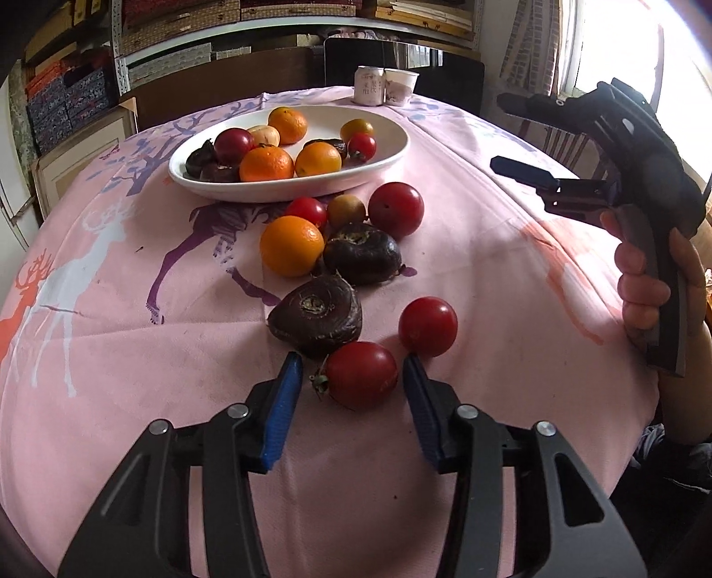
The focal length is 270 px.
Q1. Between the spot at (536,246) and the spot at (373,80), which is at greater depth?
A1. The spot at (373,80) is deeper.

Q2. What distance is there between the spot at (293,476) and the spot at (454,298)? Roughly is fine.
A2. About 13 cm, straight-line.

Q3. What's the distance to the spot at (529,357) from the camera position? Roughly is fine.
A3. 13 cm, roughly.

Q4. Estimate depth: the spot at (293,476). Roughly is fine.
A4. 9 cm or so.

